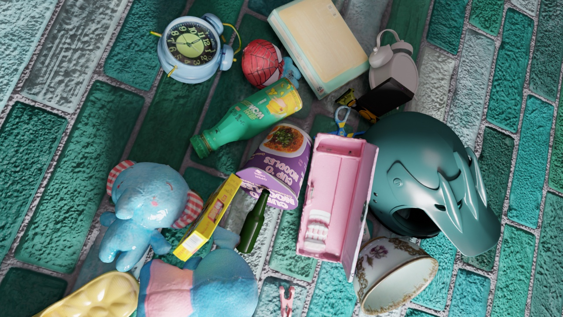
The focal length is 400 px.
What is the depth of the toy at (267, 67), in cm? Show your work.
Edges: (242, 72), (300, 72)
Actual span across the view ≈ 11.1 cm
Span in the image = 300 − 242 = 58 px
Depth = focal length × actual span ÷ span in the image = 400 × 11.1 ÷ 58 = 76.6 cm
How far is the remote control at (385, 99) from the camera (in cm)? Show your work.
Edges: (356, 103), (414, 93)
Actual span across the view ≈ 11.4 cm
Span in the image = √((414 − 356)² + (103 − 93)²) = 59 px
Depth = focal length × actual span ÷ span in the image = 400 × 11.4 ÷ 59 = 77.3 cm
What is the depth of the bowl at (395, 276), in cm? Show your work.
Edges: (354, 273), (436, 273)
Actual span across the view ≈ 15.2 cm
Span in the image = 436 − 354 = 82 px
Depth = focal length × actual span ÷ span in the image = 400 × 15.2 ÷ 82 = 74.1 cm
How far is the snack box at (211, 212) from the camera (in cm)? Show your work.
Edges: (237, 176), (181, 260)
Actual span across the view ≈ 16.4 cm
Span in the image = √((237 − 181)² + (260 − 176)²) = 101 px
Depth = focal length × actual span ÷ span in the image = 400 × 16.4 ÷ 101 = 65.0 cm
